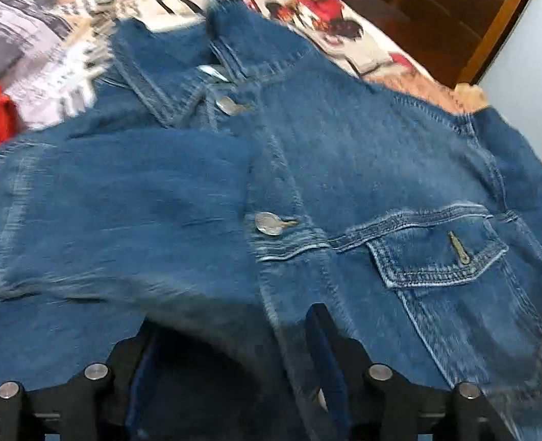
### distance from camera to the point at (363, 376)?
Somewhere near 3.0 inches.

### I'd like the distance from the camera to the point at (212, 394).
4.9 inches.

### Give me the difference in range between the point at (447, 205) and the point at (248, 258), the first being farther.
1.9 inches, approximately.

